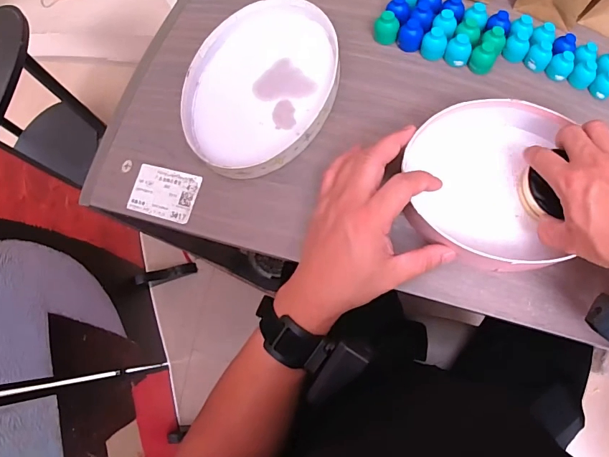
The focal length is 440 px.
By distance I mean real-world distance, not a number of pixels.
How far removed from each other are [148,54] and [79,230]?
1.610ft

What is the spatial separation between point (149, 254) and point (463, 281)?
938 millimetres

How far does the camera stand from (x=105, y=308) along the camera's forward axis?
33.41 inches

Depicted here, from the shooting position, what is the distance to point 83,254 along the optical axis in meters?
0.839

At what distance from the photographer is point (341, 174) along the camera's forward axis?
0.379 metres

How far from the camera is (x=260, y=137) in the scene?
0.439m

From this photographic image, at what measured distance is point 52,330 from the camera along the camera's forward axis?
2.173 feet

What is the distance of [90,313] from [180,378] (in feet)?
1.245

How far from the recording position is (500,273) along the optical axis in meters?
0.376

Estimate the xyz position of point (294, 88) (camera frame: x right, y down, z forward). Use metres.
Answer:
(-0.017, -0.145, 0.447)

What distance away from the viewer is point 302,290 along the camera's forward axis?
0.357m

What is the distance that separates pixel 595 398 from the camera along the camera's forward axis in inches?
34.81

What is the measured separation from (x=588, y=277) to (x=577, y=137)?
14.7cm

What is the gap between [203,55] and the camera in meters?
0.454

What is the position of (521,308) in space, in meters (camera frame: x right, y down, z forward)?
(0.200, 0.073, 0.370)

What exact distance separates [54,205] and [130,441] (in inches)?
19.15

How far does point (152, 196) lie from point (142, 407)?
0.637 meters

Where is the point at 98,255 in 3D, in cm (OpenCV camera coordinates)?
(-46.0, 3.8, 89.8)
